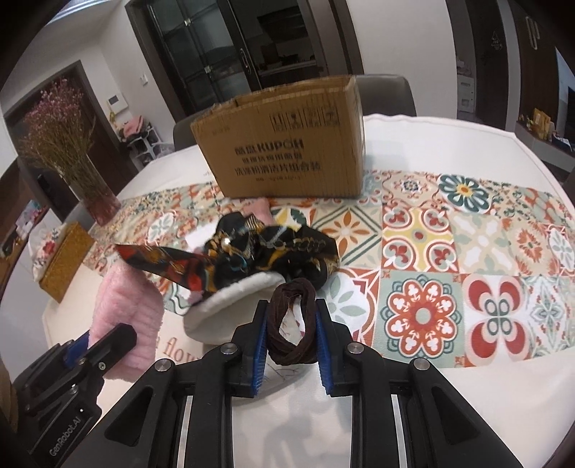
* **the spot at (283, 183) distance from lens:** 0.31 metres
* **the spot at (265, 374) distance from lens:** 0.15 metres
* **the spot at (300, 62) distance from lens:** 2.35 metres
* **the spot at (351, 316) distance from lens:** 0.20 metres
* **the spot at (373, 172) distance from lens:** 0.33 metres
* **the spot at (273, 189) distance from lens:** 0.32 metres
